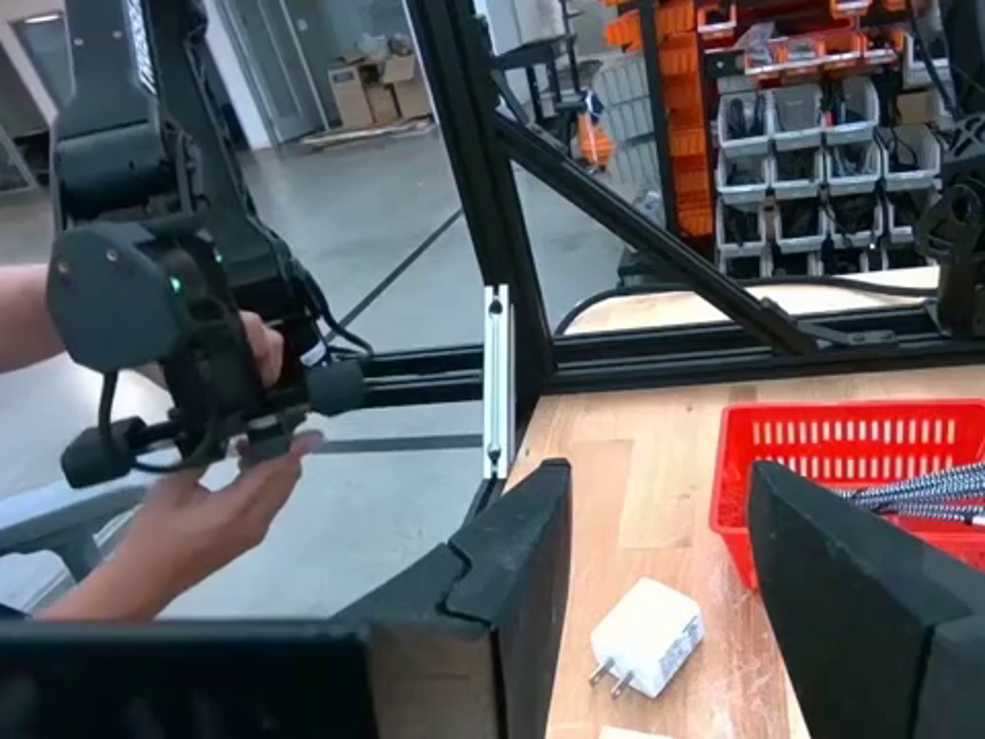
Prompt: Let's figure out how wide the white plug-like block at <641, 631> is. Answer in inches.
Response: 1.7 in

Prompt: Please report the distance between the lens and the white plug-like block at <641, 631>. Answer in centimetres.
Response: 32.6 cm

